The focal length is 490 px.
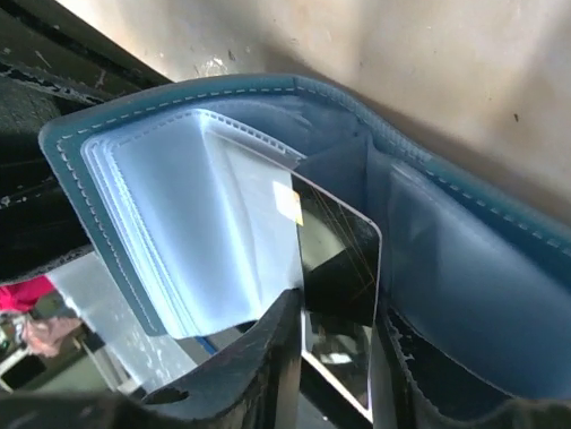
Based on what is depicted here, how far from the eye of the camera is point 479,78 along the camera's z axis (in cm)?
8.6

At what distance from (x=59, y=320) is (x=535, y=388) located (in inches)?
138.01

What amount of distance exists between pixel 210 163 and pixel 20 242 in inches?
2.10

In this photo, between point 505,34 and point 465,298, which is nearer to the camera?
point 505,34

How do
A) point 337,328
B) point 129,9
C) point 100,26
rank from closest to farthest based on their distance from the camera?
1. point 337,328
2. point 129,9
3. point 100,26

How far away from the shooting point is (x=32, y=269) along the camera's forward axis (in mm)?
133

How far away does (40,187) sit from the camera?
0.404ft

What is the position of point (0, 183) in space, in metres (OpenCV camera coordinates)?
(-0.065, -0.007, 0.121)

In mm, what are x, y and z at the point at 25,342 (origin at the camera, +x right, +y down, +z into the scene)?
(-1608, 802, 3243)

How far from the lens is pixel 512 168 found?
9.0 cm

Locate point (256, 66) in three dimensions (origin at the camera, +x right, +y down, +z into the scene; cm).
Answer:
(-0.7, -4.0, 13.6)

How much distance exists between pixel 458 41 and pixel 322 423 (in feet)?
0.735

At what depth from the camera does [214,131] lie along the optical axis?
0.120 m

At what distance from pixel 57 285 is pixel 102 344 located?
0.130 m

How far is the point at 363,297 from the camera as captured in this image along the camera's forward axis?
0.378 feet

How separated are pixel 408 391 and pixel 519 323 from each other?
36mm

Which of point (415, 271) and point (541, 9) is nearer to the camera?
point (541, 9)

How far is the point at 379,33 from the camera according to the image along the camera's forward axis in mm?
99

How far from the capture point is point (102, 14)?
191 millimetres

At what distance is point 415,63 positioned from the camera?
0.314 feet

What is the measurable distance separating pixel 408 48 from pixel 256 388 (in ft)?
0.227

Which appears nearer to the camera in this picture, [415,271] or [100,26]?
[415,271]

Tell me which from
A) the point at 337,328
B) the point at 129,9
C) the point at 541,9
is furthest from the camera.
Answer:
the point at 129,9
